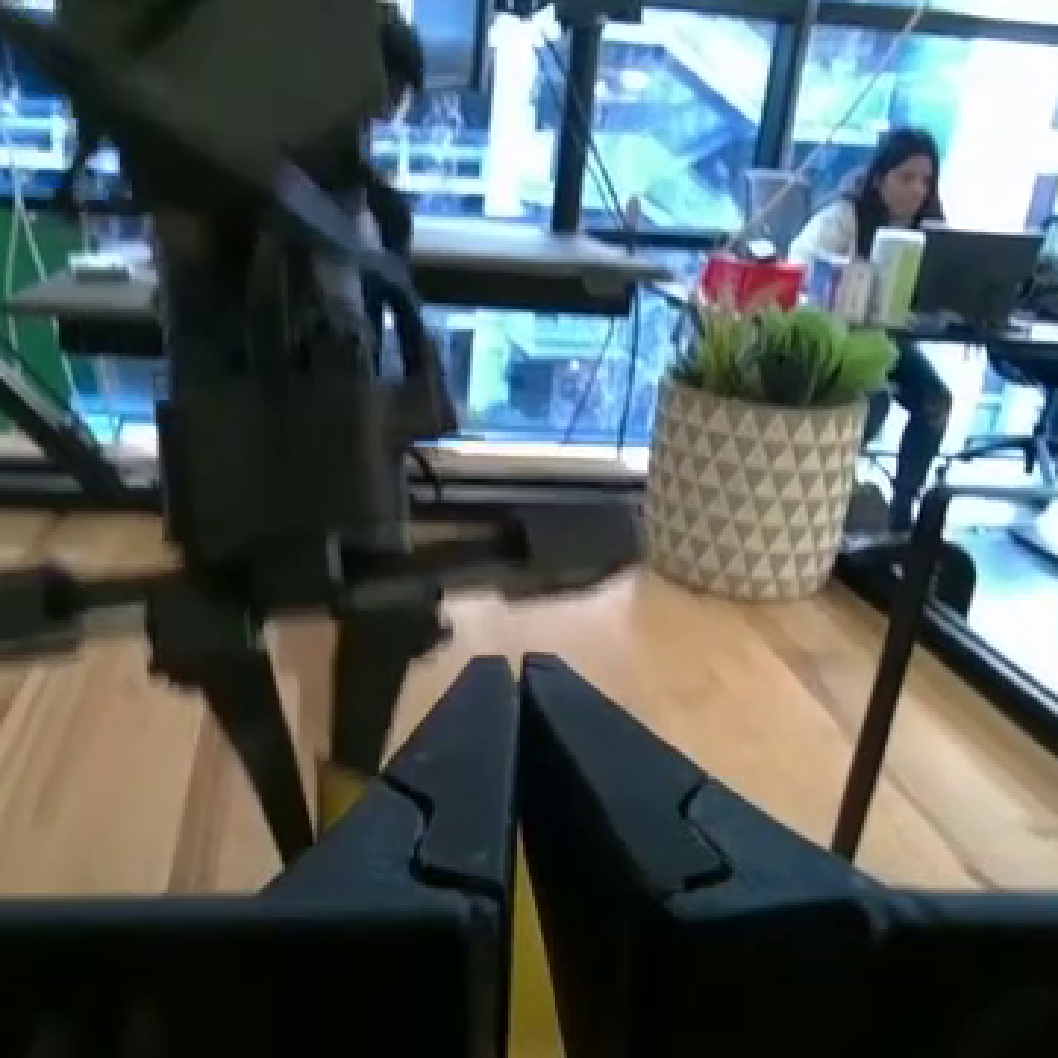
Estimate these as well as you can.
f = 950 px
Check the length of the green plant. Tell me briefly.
The length of the green plant is about 130mm.
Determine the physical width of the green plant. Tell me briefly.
To grasp the green plant, the gripper must open about 60mm.
